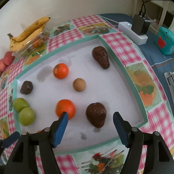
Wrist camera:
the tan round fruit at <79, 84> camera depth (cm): 15
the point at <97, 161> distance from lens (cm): 11
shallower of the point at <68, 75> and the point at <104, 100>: point at <104, 100>
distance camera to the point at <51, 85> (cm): 19
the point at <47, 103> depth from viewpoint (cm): 17
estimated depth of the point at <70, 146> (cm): 14
